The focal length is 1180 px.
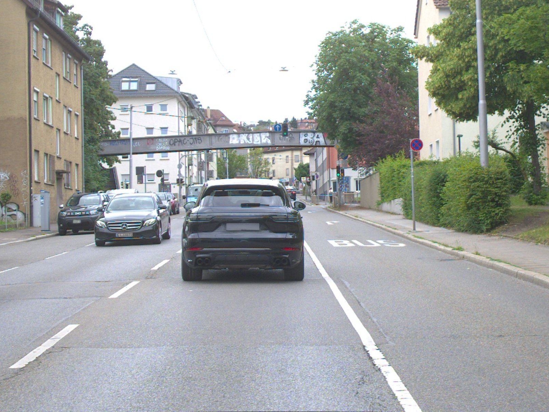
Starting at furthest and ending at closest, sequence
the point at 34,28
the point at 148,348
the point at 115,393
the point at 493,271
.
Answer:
the point at 34,28
the point at 493,271
the point at 148,348
the point at 115,393

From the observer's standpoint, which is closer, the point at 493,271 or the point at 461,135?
the point at 493,271

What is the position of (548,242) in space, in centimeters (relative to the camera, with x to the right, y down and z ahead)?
(626, 83, 2679)

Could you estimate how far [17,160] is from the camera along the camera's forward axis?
52074 millimetres

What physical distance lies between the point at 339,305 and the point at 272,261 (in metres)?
2.75

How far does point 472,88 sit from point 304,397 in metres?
36.0

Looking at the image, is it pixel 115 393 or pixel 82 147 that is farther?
pixel 82 147

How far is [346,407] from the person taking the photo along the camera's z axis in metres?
8.36

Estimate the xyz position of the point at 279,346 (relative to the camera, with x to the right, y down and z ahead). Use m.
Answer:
(0.05, 1.36, 11.44)

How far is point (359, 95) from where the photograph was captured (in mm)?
75504

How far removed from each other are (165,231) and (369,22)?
4678 centimetres

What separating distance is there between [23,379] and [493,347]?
174 inches

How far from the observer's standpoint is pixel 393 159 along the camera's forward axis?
6778 cm

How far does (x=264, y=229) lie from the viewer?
17910 mm

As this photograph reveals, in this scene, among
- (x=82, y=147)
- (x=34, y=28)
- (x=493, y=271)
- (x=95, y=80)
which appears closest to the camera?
(x=493, y=271)

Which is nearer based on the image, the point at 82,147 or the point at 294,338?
the point at 294,338

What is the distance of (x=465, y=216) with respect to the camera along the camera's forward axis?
3554 centimetres

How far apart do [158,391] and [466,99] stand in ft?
117

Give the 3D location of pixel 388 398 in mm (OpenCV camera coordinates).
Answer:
(835, 1400, 8616)

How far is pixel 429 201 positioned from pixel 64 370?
3464cm

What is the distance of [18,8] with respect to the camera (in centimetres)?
5213

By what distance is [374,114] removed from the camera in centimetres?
7463

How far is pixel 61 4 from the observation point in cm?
6378
